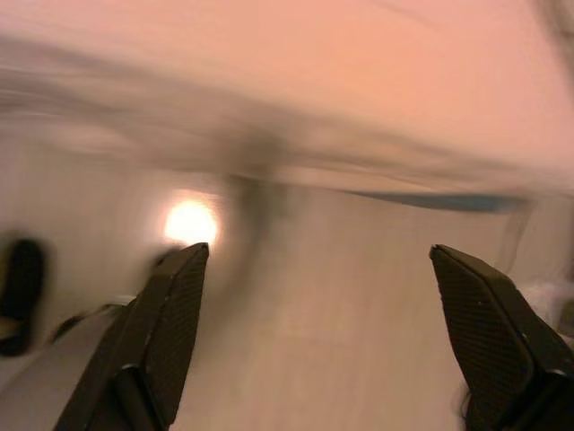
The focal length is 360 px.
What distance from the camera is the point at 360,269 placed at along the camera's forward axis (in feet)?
2.488

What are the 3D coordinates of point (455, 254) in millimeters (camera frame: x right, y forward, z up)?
(46, 100, -12)

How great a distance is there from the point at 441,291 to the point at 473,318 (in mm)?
20

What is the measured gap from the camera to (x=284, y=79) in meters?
0.211

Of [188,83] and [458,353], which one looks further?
[188,83]

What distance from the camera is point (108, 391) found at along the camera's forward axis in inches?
2.44

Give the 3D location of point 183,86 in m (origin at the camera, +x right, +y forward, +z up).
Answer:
(-0.060, 0.204, 0.071)

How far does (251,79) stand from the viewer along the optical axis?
20.6 centimetres

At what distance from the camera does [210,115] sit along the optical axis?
224 mm

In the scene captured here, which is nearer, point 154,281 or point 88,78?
point 154,281

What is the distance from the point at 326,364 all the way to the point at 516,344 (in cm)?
69.2

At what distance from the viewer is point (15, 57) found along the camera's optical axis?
189mm

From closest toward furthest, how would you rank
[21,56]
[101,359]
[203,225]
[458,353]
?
[101,359]
[458,353]
[21,56]
[203,225]

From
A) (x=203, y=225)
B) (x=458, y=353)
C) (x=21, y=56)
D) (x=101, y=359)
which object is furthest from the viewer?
(x=203, y=225)

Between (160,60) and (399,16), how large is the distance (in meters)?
0.150

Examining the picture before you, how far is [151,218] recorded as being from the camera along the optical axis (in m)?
0.624

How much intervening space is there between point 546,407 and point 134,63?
21.8cm

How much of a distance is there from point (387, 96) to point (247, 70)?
0.088m

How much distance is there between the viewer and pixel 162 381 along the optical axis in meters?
0.073

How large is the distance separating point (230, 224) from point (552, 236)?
2.472 feet

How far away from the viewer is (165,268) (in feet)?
0.287

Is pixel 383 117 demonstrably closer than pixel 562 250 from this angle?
Yes

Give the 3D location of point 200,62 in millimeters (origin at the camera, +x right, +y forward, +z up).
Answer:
(-49, 200, 83)
